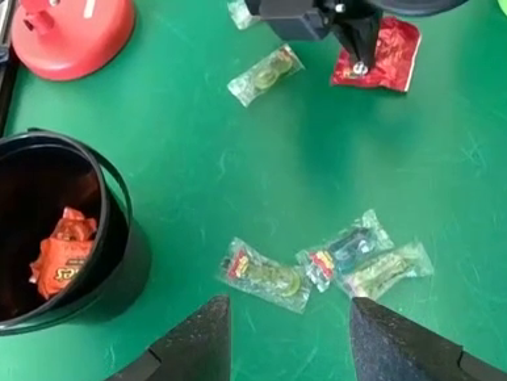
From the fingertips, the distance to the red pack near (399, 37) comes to 375 mm.
